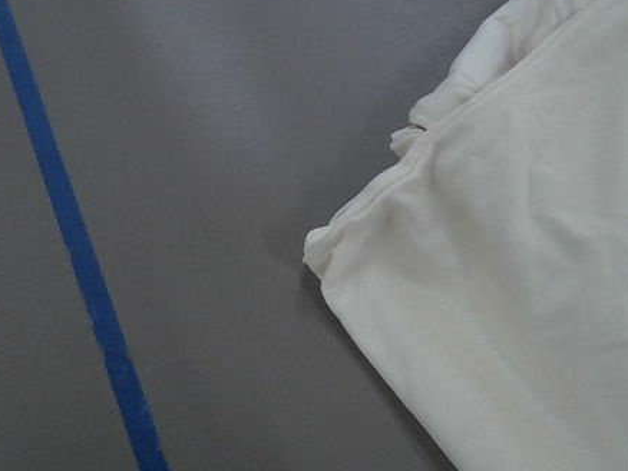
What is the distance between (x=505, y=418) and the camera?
25.4 cm

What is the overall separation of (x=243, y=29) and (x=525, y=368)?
0.200m

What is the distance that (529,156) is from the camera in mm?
289

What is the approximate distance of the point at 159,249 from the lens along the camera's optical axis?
285 mm

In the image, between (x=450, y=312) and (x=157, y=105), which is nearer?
(x=450, y=312)

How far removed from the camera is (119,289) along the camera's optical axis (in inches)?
11.02

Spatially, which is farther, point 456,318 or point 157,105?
point 157,105

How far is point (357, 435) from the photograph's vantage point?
0.256 metres

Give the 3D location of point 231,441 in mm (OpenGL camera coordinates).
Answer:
(-31, -79, -258)

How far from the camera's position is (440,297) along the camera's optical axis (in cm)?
27.1

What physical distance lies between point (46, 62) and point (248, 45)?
0.092 meters

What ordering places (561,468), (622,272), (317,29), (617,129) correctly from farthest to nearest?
(317,29) > (617,129) > (622,272) > (561,468)

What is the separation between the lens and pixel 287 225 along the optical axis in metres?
0.286

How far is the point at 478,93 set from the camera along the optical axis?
300 millimetres

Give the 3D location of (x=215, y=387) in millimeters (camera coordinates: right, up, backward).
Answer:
(-38, -59, -265)

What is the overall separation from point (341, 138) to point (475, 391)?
0.123 m

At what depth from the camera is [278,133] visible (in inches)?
11.82

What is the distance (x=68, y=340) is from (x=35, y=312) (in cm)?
1.8

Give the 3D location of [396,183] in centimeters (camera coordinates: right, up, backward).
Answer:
(3.6, 2.2, -28.6)

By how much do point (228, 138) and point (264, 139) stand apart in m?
0.016

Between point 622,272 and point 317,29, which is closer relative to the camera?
point 622,272

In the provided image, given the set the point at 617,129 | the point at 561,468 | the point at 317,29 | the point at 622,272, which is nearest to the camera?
the point at 561,468

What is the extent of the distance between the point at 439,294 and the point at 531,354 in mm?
44
